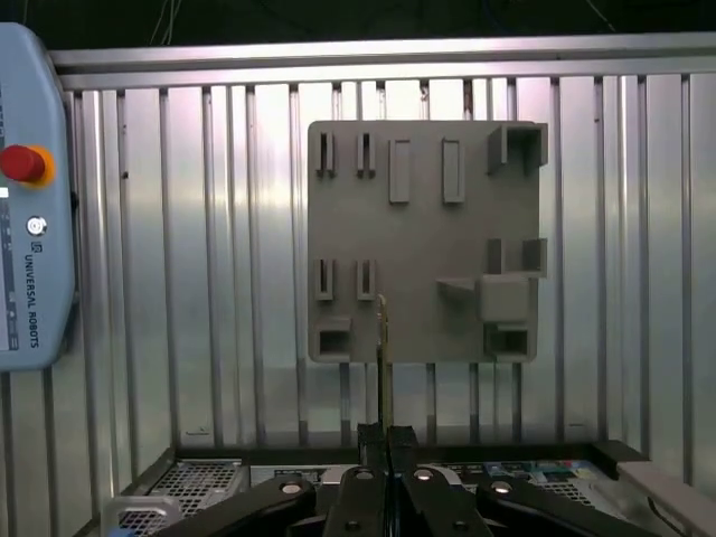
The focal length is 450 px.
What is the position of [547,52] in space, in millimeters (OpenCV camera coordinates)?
(175, -204, 402)

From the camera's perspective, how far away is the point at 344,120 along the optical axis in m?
0.396

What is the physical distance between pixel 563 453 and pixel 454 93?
33.6cm

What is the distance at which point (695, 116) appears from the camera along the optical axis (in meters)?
0.401

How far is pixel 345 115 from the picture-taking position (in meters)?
0.403

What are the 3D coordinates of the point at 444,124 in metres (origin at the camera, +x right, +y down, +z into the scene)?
(0.079, -0.134, 0.394)

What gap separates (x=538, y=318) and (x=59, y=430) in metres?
0.457

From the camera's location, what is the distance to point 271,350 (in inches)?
16.09

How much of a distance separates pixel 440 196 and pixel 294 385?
0.712 feet

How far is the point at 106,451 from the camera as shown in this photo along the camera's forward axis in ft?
1.345

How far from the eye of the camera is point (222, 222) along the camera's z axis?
406 millimetres

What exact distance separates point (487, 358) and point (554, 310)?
0.077 metres

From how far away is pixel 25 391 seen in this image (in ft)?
1.341

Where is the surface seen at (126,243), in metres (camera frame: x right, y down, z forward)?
(-0.212, -0.029, 0.408)

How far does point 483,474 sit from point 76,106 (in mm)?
492

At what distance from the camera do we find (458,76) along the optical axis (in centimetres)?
40.4

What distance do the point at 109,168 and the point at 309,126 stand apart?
189 millimetres

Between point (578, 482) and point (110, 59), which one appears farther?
point (110, 59)

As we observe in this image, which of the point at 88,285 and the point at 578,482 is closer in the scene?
the point at 578,482

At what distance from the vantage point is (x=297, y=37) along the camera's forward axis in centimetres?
121.0
